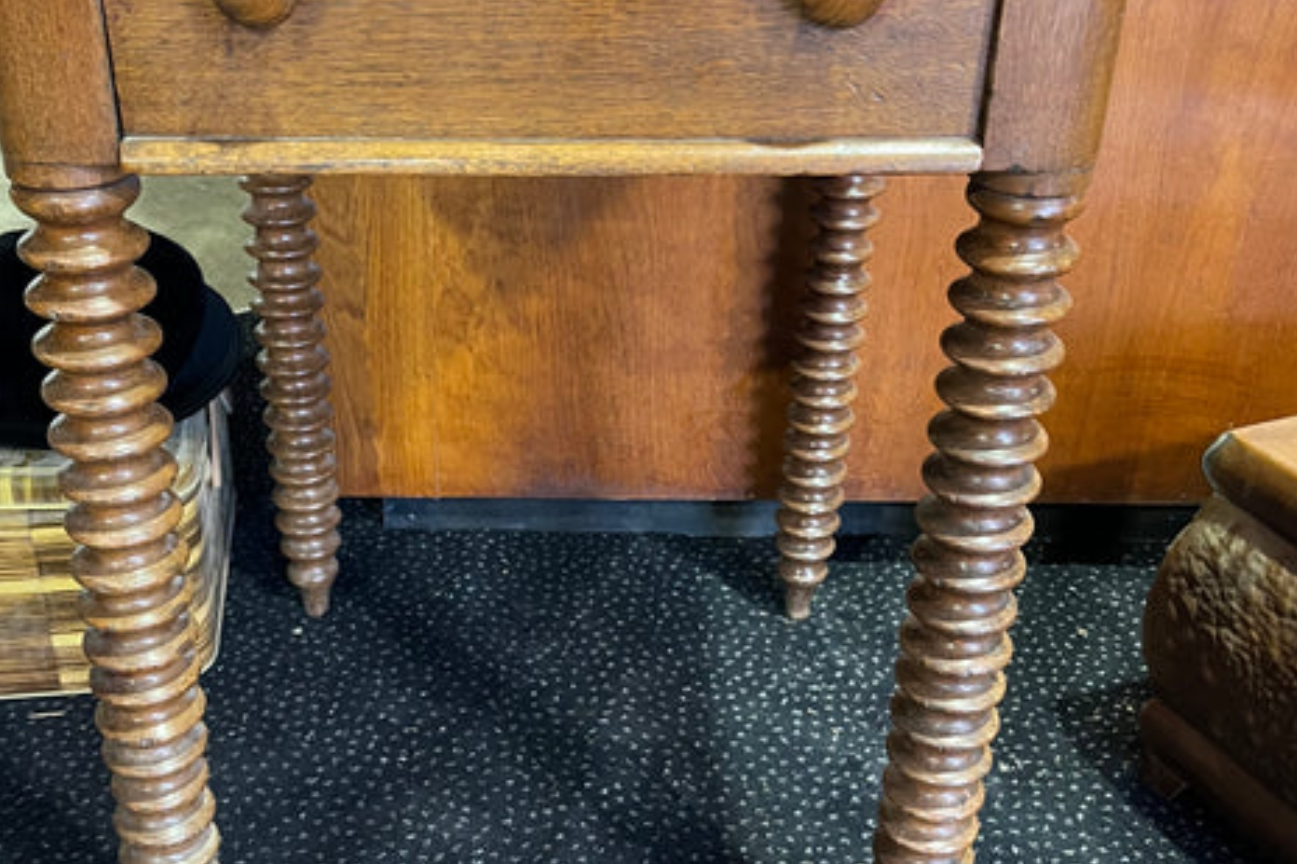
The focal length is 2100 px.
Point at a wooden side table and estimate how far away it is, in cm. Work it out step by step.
Position in the image: (554, 48)
Endpoints: (6, 138), (1102, 71)
Span in pixels = √((1102 − 6)² + (138 − 71)²) = 1098 px
Real span ≈ 48.0 cm
Distance from the camera = focal length × real span / span in pixels = 2100 × 48.0 / 1098 = 91.8 cm
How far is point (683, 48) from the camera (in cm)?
92.4
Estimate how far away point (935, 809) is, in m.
1.088
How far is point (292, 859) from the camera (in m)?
1.270
